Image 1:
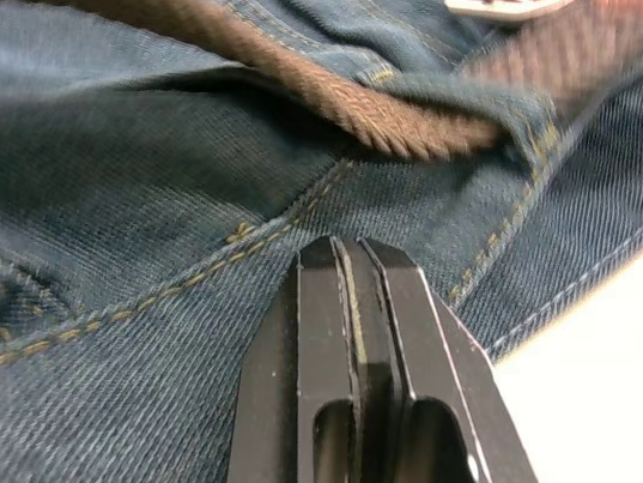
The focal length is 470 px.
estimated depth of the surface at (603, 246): 110 millimeters
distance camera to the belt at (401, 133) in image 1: 108 millimeters
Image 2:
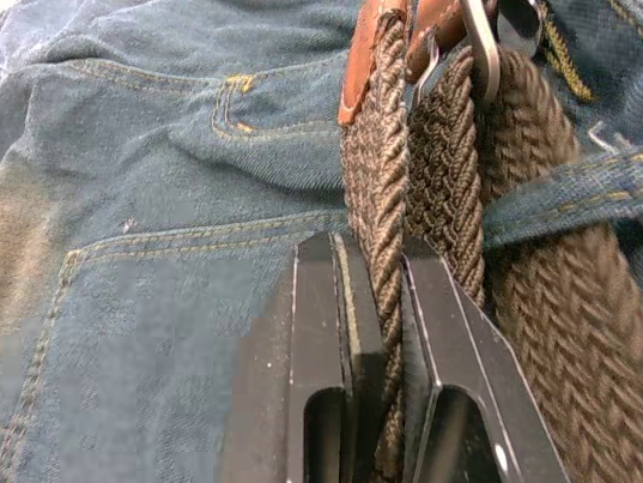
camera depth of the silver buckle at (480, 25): 94 millimeters
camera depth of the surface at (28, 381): 206 millimeters
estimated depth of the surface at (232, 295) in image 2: 177 millimeters
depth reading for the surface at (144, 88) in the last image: 247 millimeters
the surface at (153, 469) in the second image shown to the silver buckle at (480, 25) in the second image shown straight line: 164 millimeters
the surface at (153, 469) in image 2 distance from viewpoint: 162 millimeters
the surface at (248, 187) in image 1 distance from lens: 103 millimeters
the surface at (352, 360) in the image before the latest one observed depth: 61 millimeters
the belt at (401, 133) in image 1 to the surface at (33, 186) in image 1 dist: 77 millimeters
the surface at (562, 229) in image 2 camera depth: 90 millimeters
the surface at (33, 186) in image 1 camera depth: 91 millimeters
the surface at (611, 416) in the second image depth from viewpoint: 73 millimeters
